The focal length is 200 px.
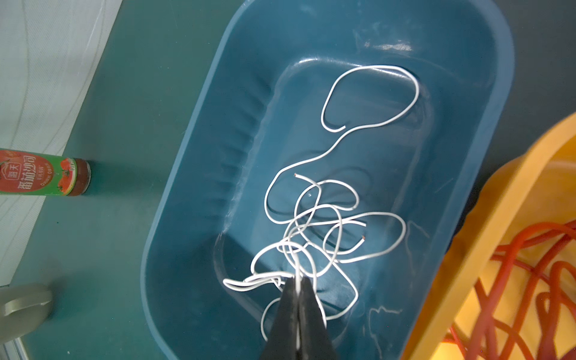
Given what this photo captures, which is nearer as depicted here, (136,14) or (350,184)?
(350,184)

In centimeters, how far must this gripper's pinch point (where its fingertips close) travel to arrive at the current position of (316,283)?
7.7

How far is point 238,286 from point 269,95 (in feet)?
0.540

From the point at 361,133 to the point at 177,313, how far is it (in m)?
0.192

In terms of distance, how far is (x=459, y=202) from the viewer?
0.089 meters

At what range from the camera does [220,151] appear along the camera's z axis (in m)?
0.166

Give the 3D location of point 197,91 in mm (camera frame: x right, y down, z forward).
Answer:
(-117, -98, 249)

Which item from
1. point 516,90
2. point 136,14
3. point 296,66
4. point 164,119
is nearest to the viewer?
point 516,90

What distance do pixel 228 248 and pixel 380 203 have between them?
0.148 meters

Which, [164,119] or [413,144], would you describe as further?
[164,119]

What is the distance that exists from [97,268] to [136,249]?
8.1 cm

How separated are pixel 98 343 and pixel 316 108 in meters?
0.379

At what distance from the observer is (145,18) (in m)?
0.311

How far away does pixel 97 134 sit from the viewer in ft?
1.048

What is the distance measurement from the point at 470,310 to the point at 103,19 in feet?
1.846

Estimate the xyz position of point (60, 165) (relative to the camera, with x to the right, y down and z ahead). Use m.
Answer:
(-0.310, -0.013, 0.269)

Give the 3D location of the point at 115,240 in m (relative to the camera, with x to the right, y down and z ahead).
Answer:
(-0.237, 0.081, 0.270)

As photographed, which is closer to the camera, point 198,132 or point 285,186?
point 198,132

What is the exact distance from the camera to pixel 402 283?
106 millimetres

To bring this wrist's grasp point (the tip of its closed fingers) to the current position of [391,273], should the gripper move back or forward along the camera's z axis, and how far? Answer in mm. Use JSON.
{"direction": "forward", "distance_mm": 32}

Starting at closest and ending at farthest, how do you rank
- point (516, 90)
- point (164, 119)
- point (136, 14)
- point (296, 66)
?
point (516, 90) → point (296, 66) → point (164, 119) → point (136, 14)

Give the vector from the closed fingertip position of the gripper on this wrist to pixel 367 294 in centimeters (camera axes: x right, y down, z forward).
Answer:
(5.4, 3.1, 5.3)

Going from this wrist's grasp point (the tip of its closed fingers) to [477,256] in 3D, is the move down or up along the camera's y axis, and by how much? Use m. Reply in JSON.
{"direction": "up", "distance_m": 0.020}

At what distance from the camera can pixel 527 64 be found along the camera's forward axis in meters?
0.132

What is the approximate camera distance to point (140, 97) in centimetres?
29.0

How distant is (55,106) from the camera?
32.5 centimetres

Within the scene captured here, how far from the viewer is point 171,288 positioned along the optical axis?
0.507ft
